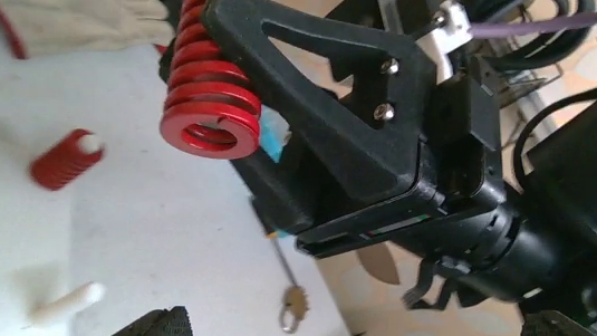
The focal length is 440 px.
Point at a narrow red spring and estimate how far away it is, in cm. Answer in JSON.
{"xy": [78, 150], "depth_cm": 32.9}
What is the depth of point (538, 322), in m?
0.086
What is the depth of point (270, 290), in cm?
57.2
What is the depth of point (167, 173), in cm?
50.2
